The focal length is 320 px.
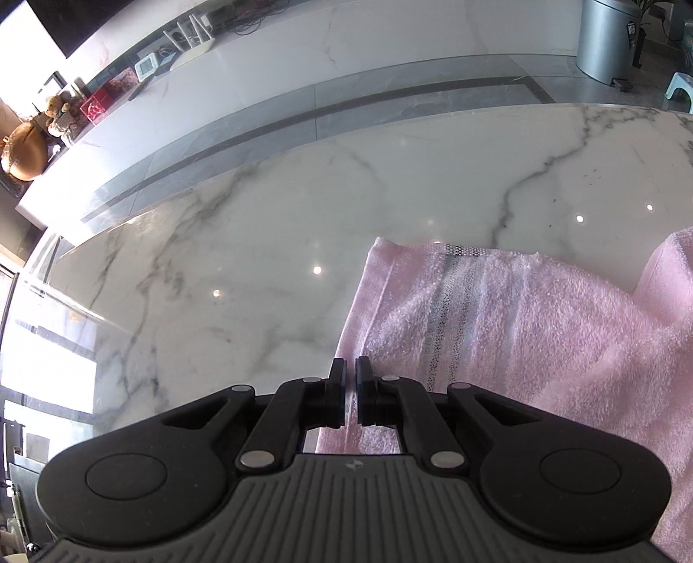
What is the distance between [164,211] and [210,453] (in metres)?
0.265

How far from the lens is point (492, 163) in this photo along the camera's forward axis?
0.618 ft

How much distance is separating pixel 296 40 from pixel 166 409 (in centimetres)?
109.7

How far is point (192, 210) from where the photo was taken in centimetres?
24.1

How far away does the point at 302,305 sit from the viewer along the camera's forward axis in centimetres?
17.7

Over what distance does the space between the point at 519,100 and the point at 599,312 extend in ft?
2.970

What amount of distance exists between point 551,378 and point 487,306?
46 mm

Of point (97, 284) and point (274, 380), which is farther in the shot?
point (97, 284)

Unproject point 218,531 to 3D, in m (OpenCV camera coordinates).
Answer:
(-0.022, 0.040, 0.039)

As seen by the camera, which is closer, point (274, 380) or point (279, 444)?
point (279, 444)

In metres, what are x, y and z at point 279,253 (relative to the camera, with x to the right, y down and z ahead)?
(-0.046, -0.023, 0.197)

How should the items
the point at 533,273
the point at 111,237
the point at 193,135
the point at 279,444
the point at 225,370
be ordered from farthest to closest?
the point at 193,135 > the point at 111,237 > the point at 225,370 > the point at 533,273 > the point at 279,444

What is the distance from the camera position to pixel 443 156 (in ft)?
0.655

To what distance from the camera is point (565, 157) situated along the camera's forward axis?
17.8 centimetres

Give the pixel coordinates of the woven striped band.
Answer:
(451, 311)

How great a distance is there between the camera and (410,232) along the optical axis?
181 mm

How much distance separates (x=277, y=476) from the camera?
5.5cm

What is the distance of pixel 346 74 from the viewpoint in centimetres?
95.5
